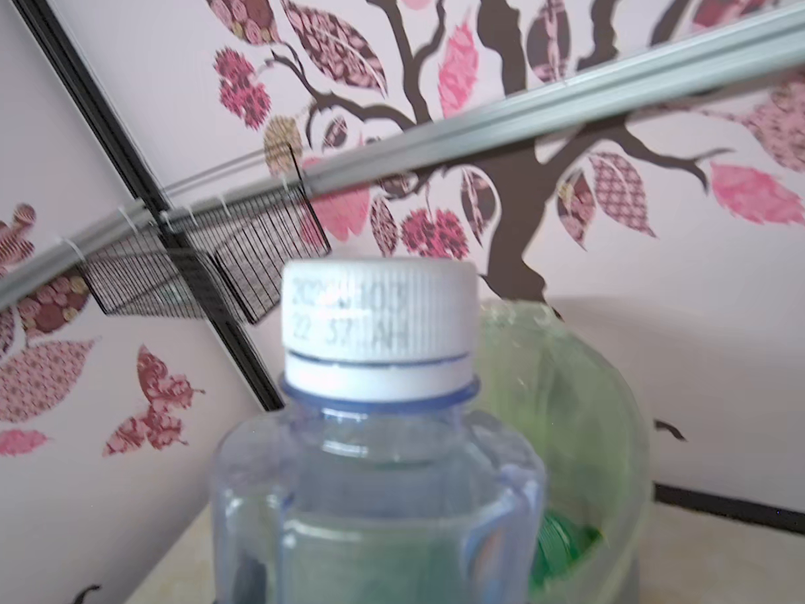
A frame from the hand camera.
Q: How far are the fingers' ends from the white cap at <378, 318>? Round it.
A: roughly 6 cm
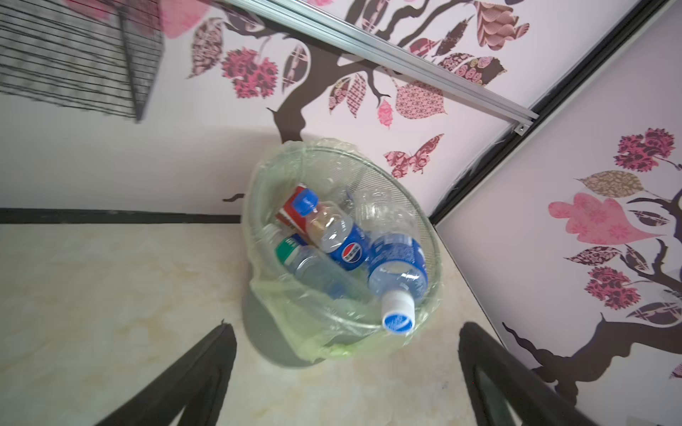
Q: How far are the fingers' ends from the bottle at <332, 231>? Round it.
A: roughly 20 cm
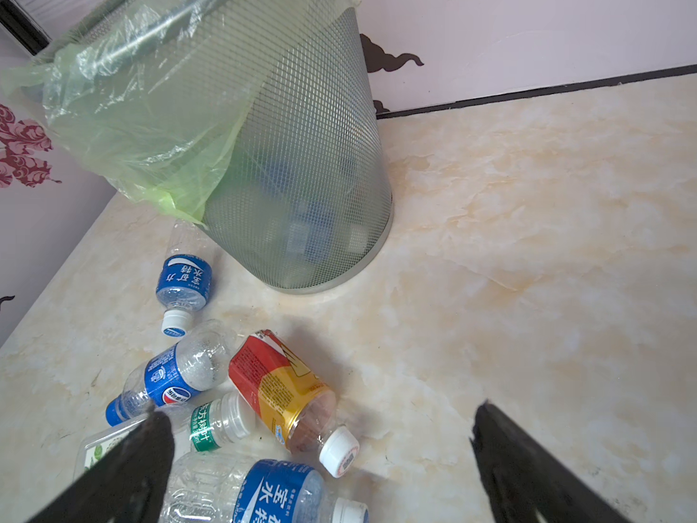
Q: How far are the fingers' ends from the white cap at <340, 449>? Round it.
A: roughly 18 cm
